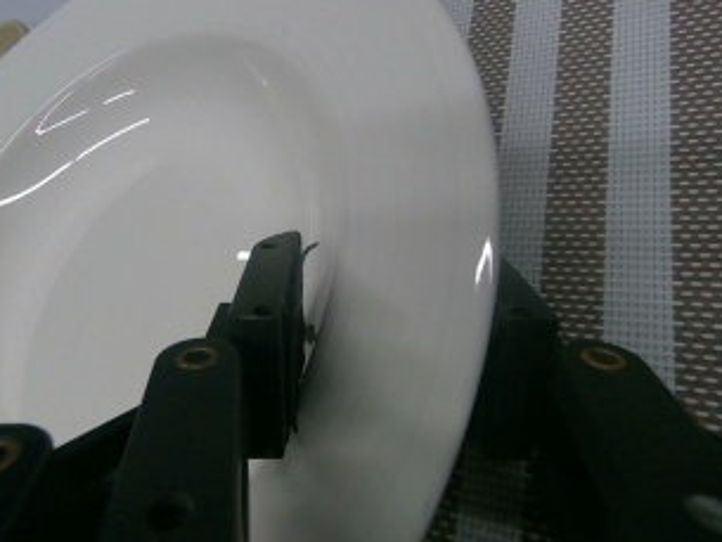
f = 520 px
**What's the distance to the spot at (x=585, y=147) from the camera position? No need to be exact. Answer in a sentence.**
Relative to the camera, the spot at (x=585, y=147) sits at a depth of 12 cm.

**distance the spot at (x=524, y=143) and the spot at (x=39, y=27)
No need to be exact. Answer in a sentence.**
From the spot at (x=524, y=143) to the spot at (x=39, y=27) it is 17 cm.

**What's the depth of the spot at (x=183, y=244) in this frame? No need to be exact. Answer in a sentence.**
The spot at (x=183, y=244) is at a depth of 15 cm.

